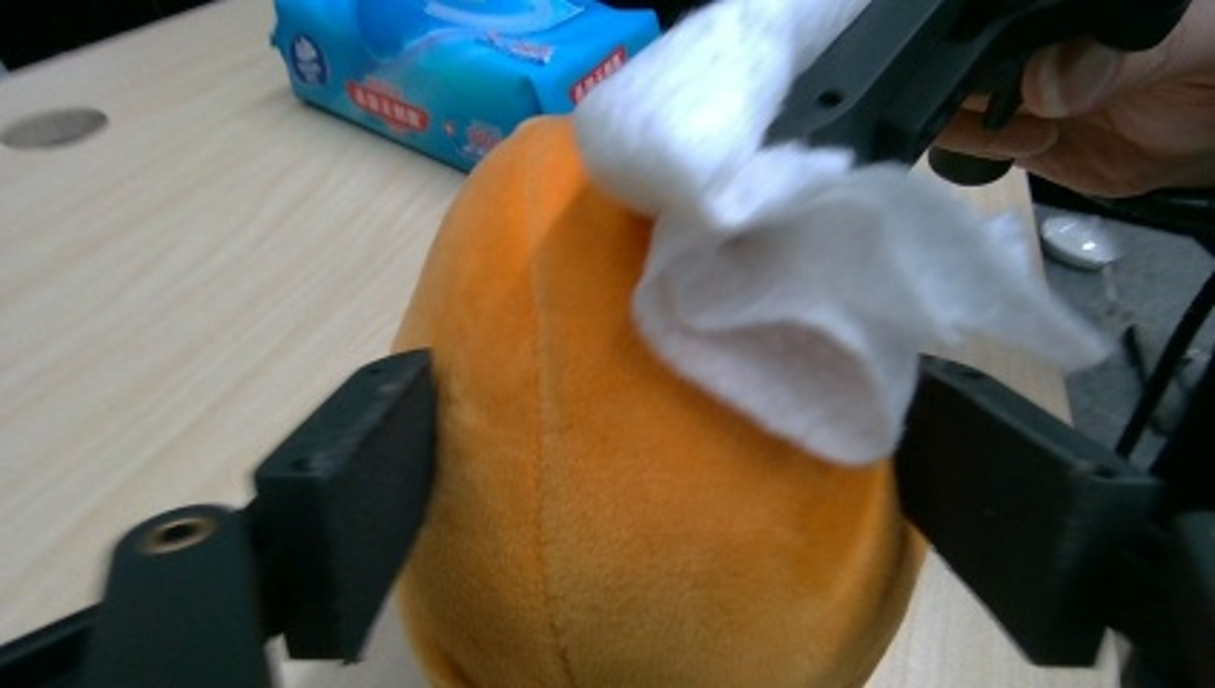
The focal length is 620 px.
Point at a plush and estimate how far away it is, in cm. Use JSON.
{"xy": [651, 551], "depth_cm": 7.5}
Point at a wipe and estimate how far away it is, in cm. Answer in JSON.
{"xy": [823, 265], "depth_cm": 6.9}
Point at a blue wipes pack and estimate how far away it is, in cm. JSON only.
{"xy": [436, 70], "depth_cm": 29.4}
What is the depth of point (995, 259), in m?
0.062
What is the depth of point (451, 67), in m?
0.290
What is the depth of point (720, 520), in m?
0.075
